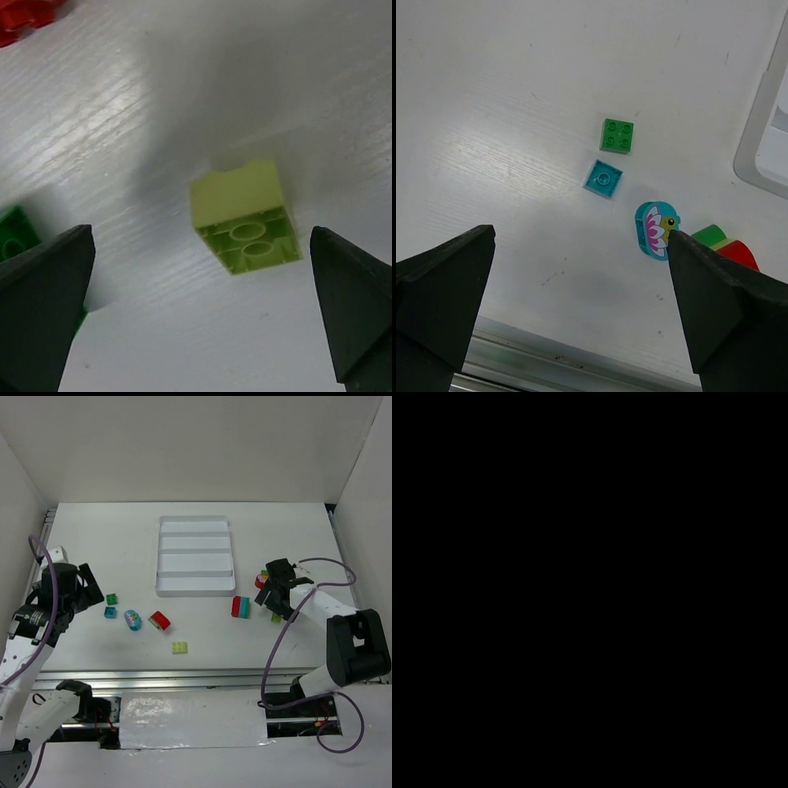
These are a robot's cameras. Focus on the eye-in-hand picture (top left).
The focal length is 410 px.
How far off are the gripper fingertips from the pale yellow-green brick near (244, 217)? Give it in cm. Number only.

2.1

